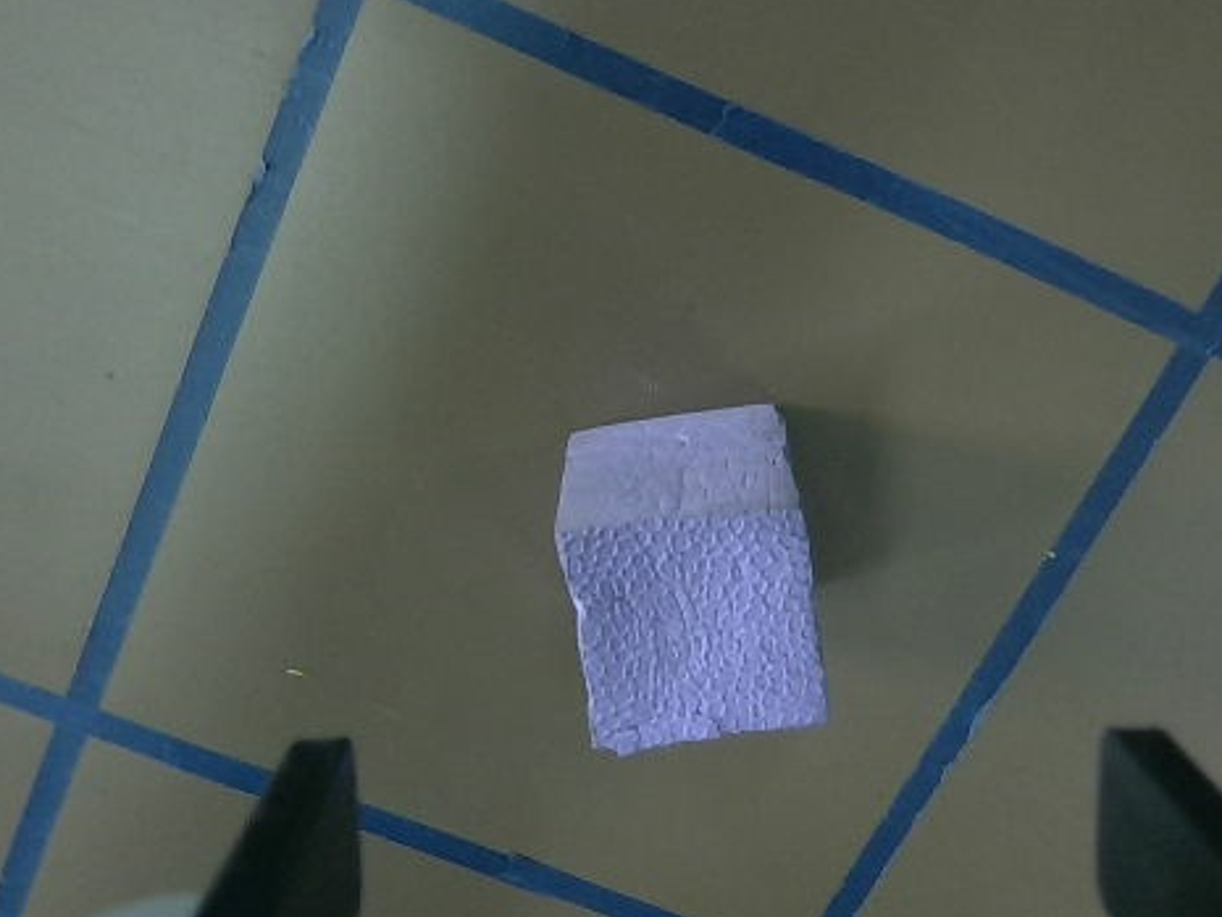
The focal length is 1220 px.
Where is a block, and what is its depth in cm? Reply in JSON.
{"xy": [689, 581], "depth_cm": 27.2}
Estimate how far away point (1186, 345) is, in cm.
32.2
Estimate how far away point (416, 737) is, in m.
0.36
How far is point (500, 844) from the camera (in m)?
0.37
